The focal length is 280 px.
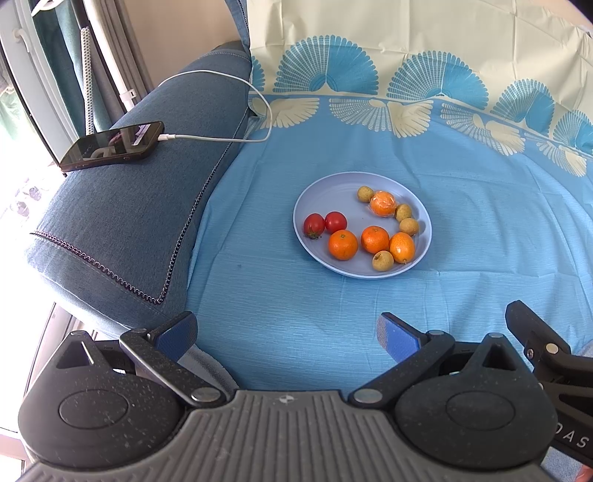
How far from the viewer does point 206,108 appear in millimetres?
406

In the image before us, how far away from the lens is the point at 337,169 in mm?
451

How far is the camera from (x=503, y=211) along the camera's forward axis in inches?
14.45

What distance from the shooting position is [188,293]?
33.7cm

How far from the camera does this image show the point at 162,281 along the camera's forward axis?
29.3cm

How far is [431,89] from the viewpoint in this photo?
0.525 metres

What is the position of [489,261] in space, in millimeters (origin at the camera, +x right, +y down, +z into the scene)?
(285, 19, 317)

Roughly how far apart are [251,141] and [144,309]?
0.381m

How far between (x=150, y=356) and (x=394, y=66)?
704mm

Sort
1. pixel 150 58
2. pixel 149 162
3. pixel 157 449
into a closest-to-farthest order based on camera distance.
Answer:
pixel 157 449
pixel 149 162
pixel 150 58

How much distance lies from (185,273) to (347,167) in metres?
0.310

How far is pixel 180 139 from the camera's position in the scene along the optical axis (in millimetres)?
342

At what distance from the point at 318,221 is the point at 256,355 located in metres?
0.183

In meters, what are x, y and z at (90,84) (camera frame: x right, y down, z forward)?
(-0.499, -0.411, 0.464)

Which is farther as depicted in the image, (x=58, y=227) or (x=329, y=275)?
(x=329, y=275)

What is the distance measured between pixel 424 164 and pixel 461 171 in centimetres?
7.8

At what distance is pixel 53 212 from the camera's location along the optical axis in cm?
22.7

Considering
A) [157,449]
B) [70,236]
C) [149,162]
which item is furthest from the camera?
[149,162]

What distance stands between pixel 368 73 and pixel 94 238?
2.094ft

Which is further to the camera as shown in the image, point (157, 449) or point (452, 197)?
point (452, 197)

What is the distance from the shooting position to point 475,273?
0.305 m

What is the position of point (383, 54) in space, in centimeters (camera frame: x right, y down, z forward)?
(22.1, -45.5, 50.3)
